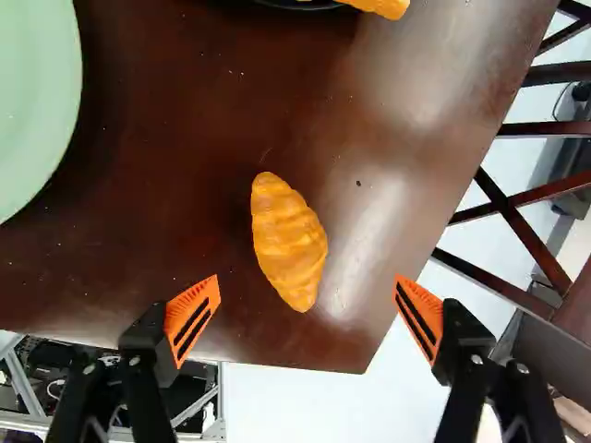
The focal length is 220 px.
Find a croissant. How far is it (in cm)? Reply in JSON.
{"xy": [289, 242], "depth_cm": 18.4}
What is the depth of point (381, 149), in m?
0.236
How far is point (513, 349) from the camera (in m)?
2.039
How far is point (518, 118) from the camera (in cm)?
130.1
